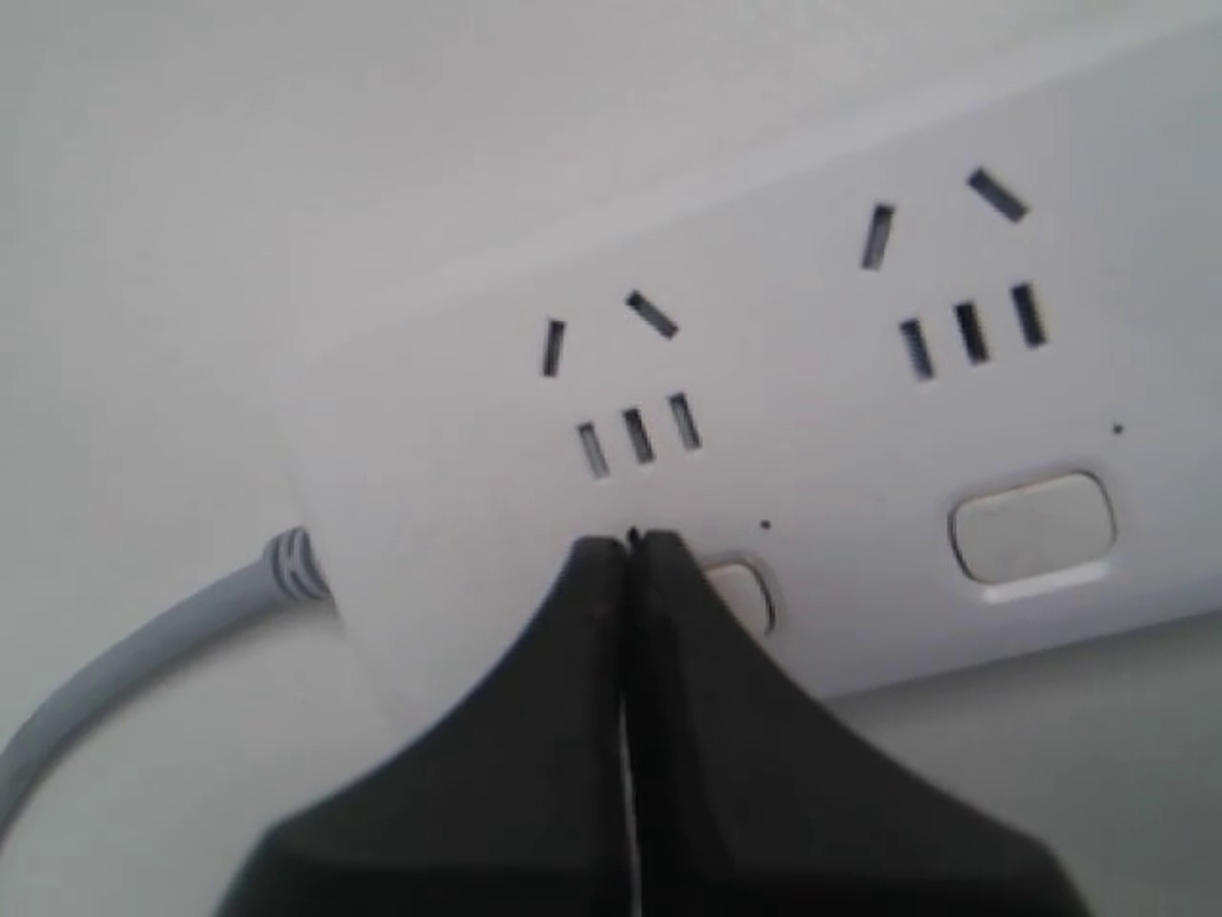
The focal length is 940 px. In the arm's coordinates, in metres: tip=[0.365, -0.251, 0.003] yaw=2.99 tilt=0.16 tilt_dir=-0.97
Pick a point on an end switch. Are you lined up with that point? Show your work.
End switch: at (745, 595)
Going straight down, the gripper lands at: (641, 556)
Gap right in the picture: about 0.015 m
Gap up in the picture: about 0.005 m, after correcting for the viewing angle (in raw pixels, the point is below the landing spot)
Picture right, in the arm's axes = (cos(yaw), sin(yaw)) = (cos(2.99), sin(2.99)) = (-0.989, 0.151)
Picture up, in the arm's axes = (-sin(yaw), cos(yaw)) = (-0.151, -0.989)
Move = gap right * picture right + gap up * picture up = 0.015 * (-0.989, 0.151) + 0.005 * (-0.151, -0.989) = (-0.016, -0.003) m
New position = tip + move = (0.365, -0.251) + (-0.016, -0.003) = (0.349, -0.254) m
Length of the move = sqrt((-0.016)^2 + (-0.003)^2) = 0.016 m
Lined up (within 0.02 m)? 0.016 < 0.02, so yes
